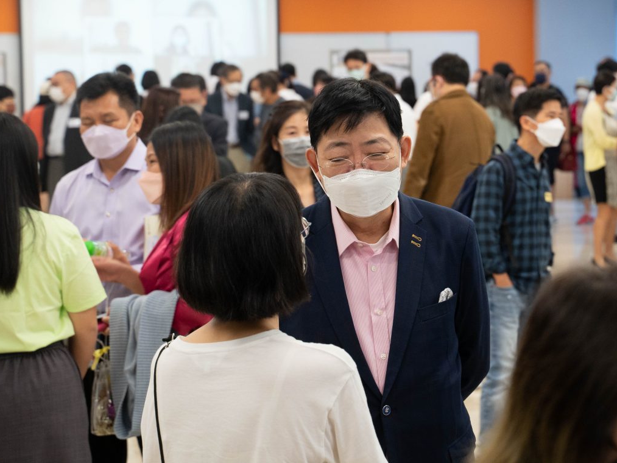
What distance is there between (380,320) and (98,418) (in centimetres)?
144

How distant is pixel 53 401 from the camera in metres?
2.51

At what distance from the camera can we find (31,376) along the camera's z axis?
2.47 m

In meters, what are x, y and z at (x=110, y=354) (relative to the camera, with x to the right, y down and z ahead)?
(-0.70, 0.43, 3.00)

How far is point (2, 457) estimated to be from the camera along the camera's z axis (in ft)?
7.92

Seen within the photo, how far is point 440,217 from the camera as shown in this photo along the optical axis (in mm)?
2144

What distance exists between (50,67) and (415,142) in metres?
10.5

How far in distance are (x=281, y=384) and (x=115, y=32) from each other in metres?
13.9

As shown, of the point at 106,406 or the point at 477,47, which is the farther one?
the point at 477,47

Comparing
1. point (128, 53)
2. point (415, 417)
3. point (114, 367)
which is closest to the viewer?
point (415, 417)

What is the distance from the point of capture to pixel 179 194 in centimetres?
310

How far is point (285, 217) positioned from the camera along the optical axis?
1.61 m

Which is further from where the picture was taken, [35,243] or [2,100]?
[2,100]

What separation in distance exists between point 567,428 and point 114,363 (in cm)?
222

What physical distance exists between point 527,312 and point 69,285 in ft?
5.77

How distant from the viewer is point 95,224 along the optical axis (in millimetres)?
3500

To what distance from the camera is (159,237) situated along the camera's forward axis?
319 centimetres

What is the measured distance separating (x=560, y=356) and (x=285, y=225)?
2.26 feet

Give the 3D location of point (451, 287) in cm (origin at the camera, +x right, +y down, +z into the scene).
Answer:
(35, 14, 210)

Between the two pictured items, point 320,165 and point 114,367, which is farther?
point 114,367

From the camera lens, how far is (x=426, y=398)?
2043 millimetres

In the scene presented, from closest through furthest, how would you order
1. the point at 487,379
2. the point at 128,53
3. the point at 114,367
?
the point at 114,367, the point at 487,379, the point at 128,53

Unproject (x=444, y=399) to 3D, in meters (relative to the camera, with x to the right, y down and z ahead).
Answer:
(0.33, 0.41, 2.06)
